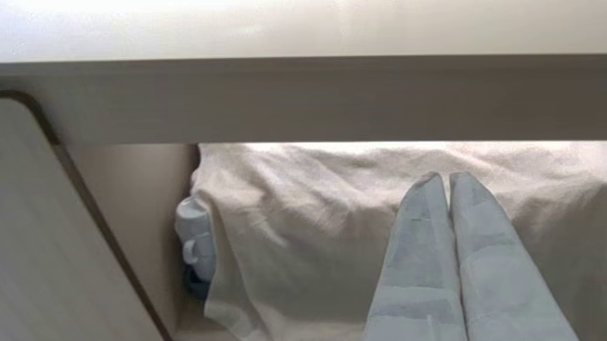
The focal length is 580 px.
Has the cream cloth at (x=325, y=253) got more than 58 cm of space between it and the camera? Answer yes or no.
Yes.

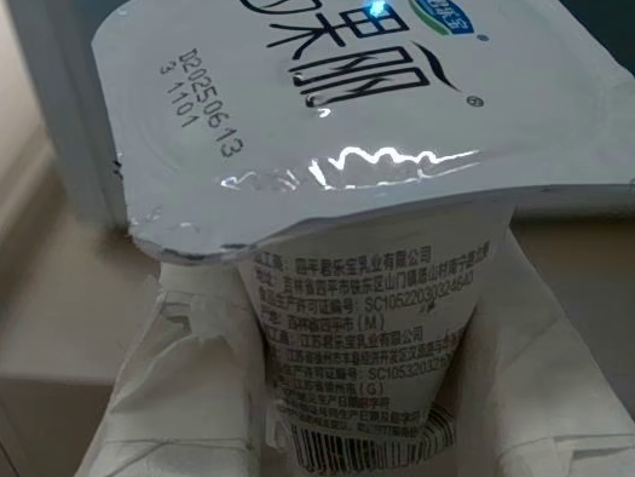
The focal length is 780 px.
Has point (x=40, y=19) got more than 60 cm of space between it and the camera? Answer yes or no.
No.

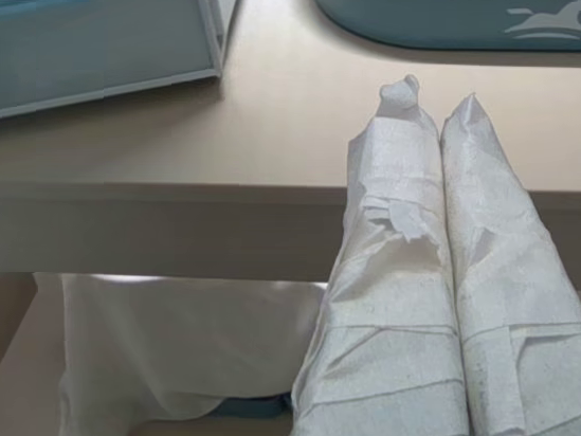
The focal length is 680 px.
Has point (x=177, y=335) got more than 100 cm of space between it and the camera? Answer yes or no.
No.

